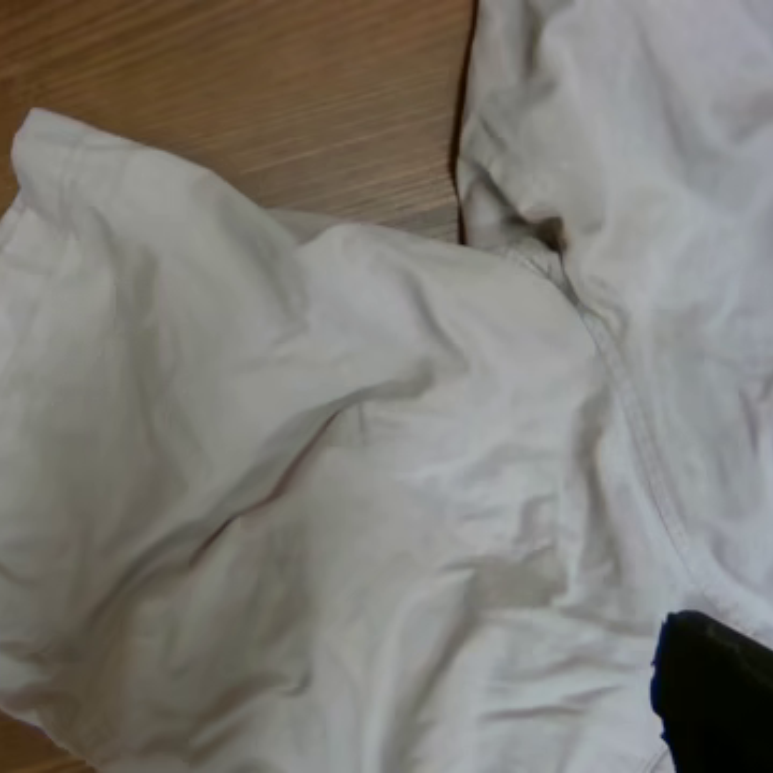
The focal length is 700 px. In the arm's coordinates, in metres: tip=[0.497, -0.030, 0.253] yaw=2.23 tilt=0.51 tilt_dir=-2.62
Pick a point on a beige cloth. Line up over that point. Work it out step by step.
Beige cloth: at (329, 471)
Where the gripper would land: (285, 482)
Gap right in the image ≈ 0.022 m
Gap up in the image ≈ 0.006 m
Image right, in the arm's axes = (cos(yaw), sin(yaw)) = (cos(2.23), sin(2.23)) = (-0.612, 0.790)
Image up, in the arm's axes = (-sin(yaw), cos(yaw)) = (-0.790, -0.612)
Move = gap right · image right + gap up · image up = 0.022 · (-0.612, 0.790) + 0.006 · (-0.790, -0.612) = (-0.018, 0.014) m
New position = tip + move = (0.497, -0.030) + (-0.018, 0.014) = (0.479, -0.016) m
Length of the move = √((-0.018)² + 0.014²) = 0.023 m
Lined up before the move (within 0.02 m)? 0.023 ≥ 0.02, so no
